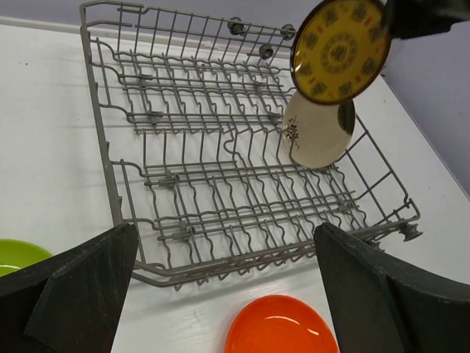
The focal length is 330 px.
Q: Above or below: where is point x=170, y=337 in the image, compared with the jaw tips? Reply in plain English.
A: Point x=170, y=337 appears below the jaw tips in the image.
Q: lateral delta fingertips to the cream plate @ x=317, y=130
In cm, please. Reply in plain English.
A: The side-to-side move that centers the gripper on the cream plate @ x=317, y=130 is 14.0 cm to the right.
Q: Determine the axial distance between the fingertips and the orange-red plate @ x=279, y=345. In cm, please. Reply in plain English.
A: Counting only the direction the gripper points, the orange-red plate @ x=279, y=345 is ahead of the jaw tips by 2.1 cm.
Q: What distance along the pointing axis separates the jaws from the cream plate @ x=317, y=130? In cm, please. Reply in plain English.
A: Looking down the gripper's axis, the fingertips are behind the cream plate @ x=317, y=130 by 34.2 cm.
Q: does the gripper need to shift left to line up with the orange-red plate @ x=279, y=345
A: no
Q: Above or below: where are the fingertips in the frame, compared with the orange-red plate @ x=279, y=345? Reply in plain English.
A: In the frame, the fingertips are above the orange-red plate @ x=279, y=345.
